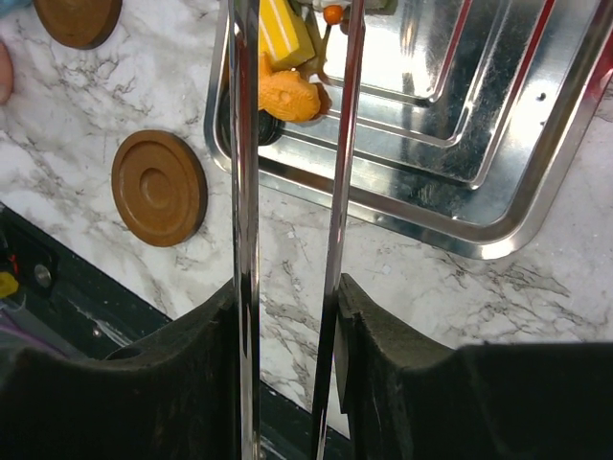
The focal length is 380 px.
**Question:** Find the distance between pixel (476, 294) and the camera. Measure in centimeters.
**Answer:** Roughly 26.5 cm.

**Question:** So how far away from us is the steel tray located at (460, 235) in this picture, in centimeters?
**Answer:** Close to 25.3 cm.

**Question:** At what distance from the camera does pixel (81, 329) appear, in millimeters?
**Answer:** Looks like 461 mm.

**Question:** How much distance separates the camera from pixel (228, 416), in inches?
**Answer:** That's 3.8 in.

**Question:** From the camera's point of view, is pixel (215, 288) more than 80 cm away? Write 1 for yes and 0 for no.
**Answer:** 0

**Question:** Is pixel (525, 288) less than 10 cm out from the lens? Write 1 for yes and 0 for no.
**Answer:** 0

